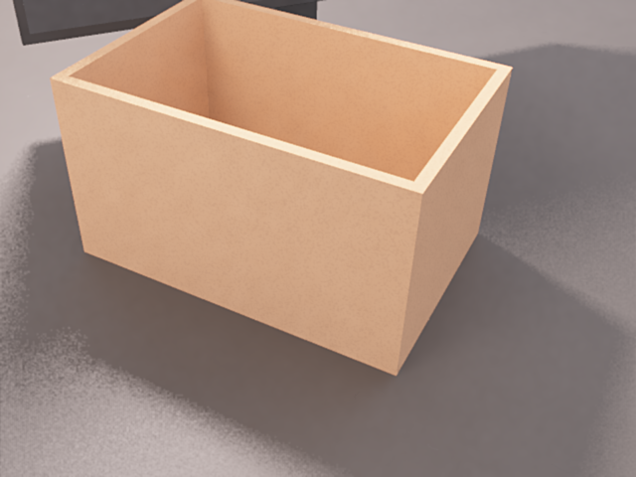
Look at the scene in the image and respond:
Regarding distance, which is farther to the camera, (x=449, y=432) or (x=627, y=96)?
(x=627, y=96)

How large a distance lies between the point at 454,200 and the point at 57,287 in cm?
33.7

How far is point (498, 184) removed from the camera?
799 millimetres

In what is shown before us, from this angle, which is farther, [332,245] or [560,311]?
[560,311]

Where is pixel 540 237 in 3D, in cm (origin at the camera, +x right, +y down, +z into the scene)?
(20.8, -0.1, 73.3)

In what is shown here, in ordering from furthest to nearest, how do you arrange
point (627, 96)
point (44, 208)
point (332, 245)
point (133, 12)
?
point (627, 96) > point (133, 12) > point (44, 208) > point (332, 245)

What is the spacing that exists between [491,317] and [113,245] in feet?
1.06

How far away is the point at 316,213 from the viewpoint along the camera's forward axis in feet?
1.77

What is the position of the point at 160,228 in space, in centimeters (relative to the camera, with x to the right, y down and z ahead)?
(-12.6, -0.8, 62.6)

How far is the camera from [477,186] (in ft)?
2.15

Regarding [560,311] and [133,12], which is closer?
[560,311]

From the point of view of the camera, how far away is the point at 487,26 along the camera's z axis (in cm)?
110.5

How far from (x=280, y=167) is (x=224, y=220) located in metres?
0.08

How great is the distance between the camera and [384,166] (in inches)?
28.73

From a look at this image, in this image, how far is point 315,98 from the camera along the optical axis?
2.372 ft

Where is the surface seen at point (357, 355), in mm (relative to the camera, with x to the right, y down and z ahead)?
(30, 90, 601)

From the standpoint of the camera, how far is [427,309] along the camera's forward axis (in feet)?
2.05

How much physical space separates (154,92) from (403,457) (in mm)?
384

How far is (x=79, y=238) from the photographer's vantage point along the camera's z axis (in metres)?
0.71

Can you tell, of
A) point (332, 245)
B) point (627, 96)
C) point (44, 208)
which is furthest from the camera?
point (627, 96)

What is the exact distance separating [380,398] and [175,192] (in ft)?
0.72

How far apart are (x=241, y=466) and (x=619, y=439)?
26.7 centimetres

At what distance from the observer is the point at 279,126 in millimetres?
761
